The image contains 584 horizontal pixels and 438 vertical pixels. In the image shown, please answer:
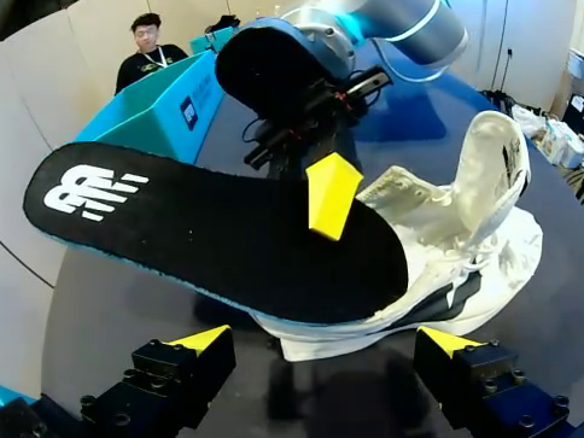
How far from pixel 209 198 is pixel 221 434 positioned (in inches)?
8.39

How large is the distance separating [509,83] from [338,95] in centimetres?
266.0

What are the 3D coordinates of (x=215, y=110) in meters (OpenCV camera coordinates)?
(-0.187, -0.257, 0.550)

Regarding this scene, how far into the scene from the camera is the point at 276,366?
0.201 metres

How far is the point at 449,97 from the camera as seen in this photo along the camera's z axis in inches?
17.33

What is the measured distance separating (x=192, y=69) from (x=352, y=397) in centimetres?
58.1

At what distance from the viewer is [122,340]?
0.793ft

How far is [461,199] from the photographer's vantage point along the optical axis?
154 mm

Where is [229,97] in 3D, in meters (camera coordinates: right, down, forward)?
(-0.169, -0.316, 0.600)

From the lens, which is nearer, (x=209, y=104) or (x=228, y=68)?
(x=228, y=68)

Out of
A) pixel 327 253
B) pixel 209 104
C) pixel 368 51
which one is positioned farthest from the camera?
pixel 368 51

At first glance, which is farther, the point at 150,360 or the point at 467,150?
the point at 467,150

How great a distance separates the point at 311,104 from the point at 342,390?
22.4 cm

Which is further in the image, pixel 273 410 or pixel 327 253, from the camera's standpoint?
pixel 273 410

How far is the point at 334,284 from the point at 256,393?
14.6 centimetres

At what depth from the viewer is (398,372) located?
0.174 meters

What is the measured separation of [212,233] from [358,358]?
0.551ft

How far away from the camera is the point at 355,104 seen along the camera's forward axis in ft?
0.526

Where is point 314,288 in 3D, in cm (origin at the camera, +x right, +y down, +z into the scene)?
(1.0, 3.4, 12.0)

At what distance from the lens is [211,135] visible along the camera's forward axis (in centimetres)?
48.1

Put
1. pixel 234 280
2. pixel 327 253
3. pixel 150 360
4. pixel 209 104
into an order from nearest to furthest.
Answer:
pixel 150 360 → pixel 234 280 → pixel 327 253 → pixel 209 104

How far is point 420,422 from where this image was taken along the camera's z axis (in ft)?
0.457

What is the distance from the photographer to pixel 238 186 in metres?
0.119
